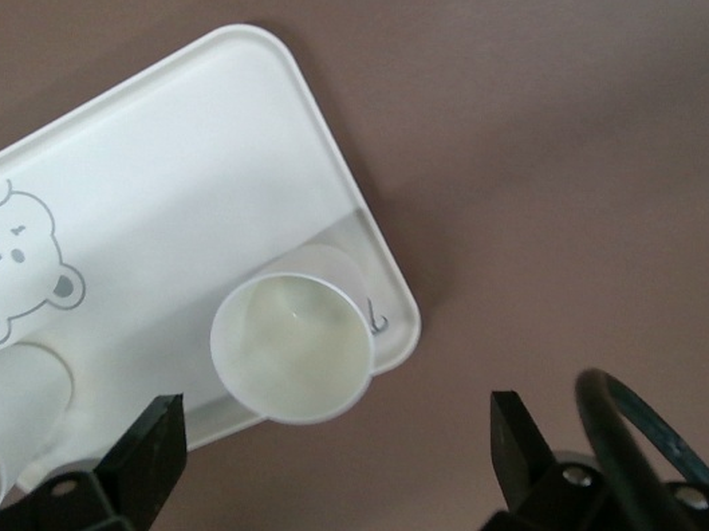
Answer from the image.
tool tip to the tray @ (98, 239) (centimeters) = 22.7
tool tip to the white cup @ (292, 343) (centimeters) = 16.1
